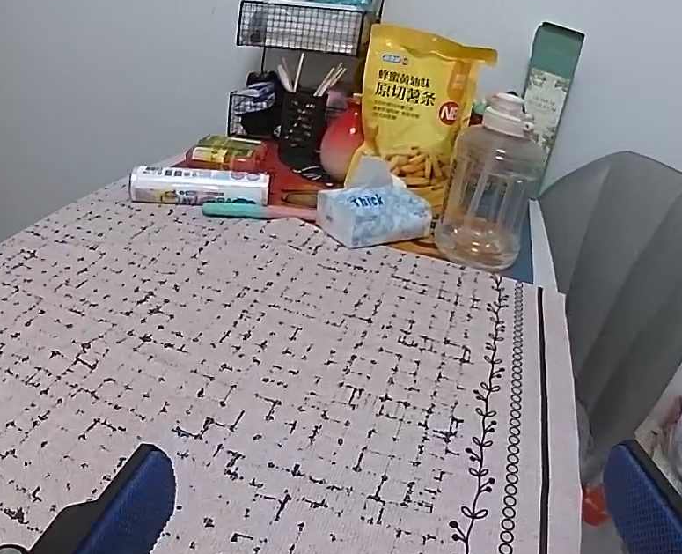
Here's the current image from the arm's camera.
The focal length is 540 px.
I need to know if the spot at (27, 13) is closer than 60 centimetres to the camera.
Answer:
Nope
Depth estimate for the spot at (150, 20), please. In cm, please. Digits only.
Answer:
118.3
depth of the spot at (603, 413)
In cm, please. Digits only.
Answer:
84.4
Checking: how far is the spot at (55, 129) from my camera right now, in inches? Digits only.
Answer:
55.1
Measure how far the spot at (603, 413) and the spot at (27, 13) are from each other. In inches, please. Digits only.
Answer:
69.6
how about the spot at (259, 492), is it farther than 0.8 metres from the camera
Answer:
Nope
